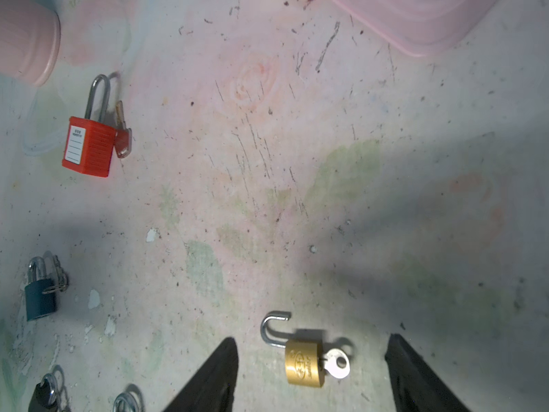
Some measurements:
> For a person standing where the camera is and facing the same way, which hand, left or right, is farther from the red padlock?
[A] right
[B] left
A
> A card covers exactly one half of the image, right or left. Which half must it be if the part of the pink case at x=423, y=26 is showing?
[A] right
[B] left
B
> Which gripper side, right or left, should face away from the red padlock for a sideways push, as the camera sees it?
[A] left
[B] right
B
